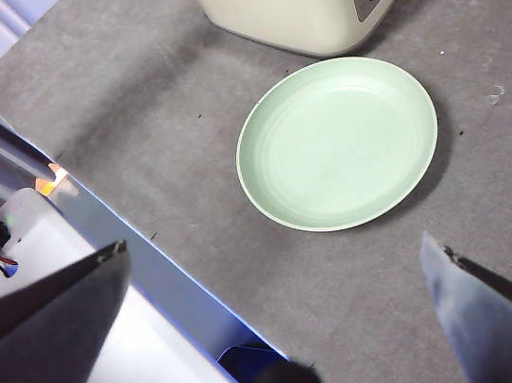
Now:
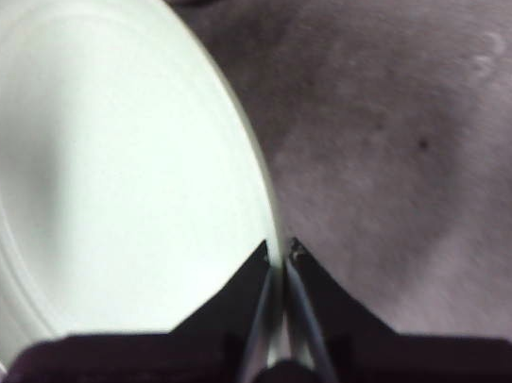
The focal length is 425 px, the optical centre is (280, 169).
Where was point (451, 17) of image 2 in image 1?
[478, 77]
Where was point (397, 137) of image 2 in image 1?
[446, 128]
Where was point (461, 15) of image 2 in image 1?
[483, 77]
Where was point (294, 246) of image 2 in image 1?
on the gripper
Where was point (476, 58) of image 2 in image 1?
[490, 96]
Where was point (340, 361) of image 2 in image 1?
on the gripper
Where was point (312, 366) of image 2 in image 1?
on the gripper
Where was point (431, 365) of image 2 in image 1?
on the gripper
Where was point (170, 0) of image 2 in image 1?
[328, 55]
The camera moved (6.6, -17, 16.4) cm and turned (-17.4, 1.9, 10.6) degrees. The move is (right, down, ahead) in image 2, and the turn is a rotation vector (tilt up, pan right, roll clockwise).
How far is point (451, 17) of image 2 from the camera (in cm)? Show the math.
Same point in image 1: (478, 77)
Lens distortion: small
With the camera's turn undone = (478, 77) rotated by (17.4, -1.9, -10.6) degrees = (451, -109)
Disparity in y = -109 - 17 = -126 px
Pixels from centre = -109 - 169 = -278 px
Depth = (focal length * move down - pixels from centre * move ahead) / disparity = (425 * (-17) - (-278) * 16.4) / (-126) = (-7225 - (-4559.2)) / (-126) = -2665.8 / (-126) = 21.2 cm
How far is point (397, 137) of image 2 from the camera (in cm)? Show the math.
Same point in image 1: (446, 128)
Lens distortion: small
With the camera's turn undone = (446, 128) rotated by (17.4, -1.9, -10.6) degrees = (421, -41)
Disparity in y = -41 - 137 = -178 px
Pixels from centre = -41 - 169 = -210 px
Depth = (focal length * move down - pixels from centre * move ahead) / disparity = (425 * (-17) - (-210) * 16.4) / (-178) = (-7225 - (-3444)) / (-178) = -3781 / (-178) = 21.2 cm
